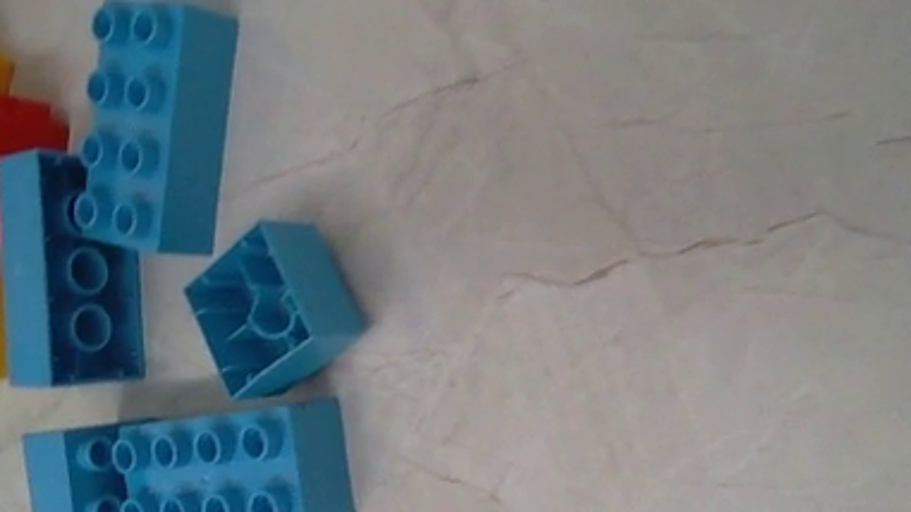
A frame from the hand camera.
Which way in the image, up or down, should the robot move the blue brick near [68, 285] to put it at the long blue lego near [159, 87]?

up

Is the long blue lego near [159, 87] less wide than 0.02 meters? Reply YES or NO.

NO.

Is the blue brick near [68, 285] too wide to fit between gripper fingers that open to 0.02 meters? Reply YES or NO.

YES.

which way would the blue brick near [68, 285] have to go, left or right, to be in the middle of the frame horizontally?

right

